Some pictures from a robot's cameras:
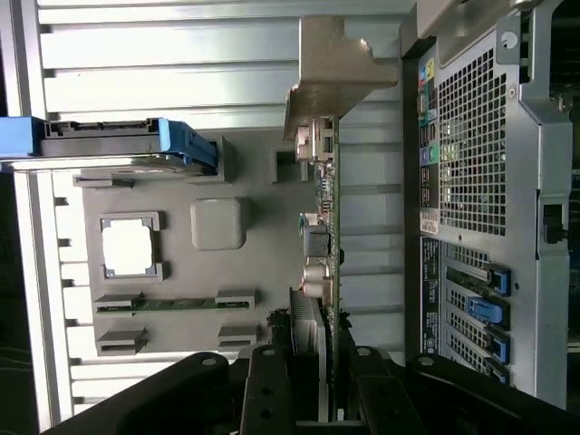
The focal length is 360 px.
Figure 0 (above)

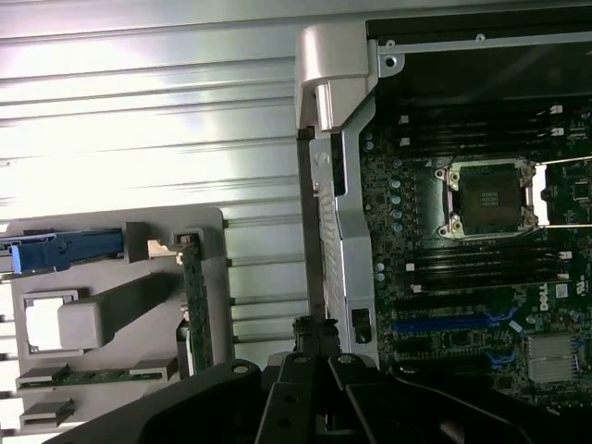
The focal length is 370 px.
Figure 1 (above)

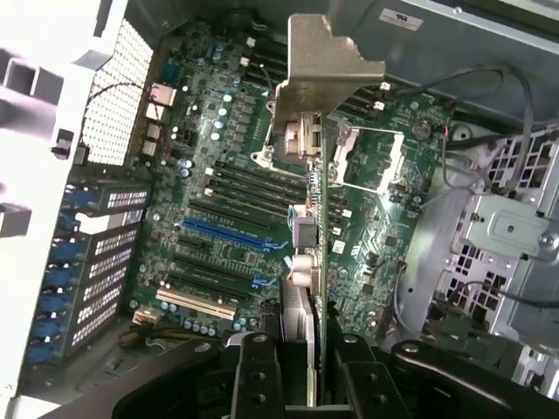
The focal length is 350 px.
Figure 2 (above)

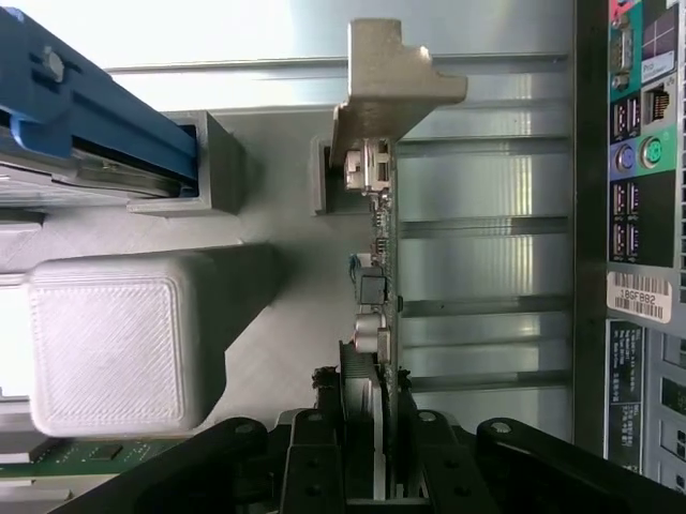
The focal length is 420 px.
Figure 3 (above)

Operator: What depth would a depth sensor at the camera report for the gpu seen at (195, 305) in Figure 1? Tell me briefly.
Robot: Depth: 12.0 in.
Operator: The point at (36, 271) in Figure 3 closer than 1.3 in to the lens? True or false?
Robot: false
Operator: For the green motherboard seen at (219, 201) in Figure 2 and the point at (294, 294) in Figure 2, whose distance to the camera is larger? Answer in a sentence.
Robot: The green motherboard seen at (219, 201) in Figure 2, it's more distant.
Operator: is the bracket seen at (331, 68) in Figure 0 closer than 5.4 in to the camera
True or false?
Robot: true
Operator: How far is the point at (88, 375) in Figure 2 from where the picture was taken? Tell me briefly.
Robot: Looks like 10.7 in.
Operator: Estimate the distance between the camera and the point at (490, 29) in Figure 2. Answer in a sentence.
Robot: The point at (490, 29) in Figure 2 sits about 8.8 in away.
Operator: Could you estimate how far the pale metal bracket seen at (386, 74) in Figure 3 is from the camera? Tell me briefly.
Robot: About 3.2 in.
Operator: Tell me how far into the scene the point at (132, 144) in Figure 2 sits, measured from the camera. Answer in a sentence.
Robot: The point at (132, 144) in Figure 2 sits about 13.1 in away.
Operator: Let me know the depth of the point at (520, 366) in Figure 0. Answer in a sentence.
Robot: The point at (520, 366) in Figure 0 sits about 7.7 in away.
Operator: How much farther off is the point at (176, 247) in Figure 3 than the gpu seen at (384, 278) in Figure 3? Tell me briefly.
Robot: 3.0 in farther.
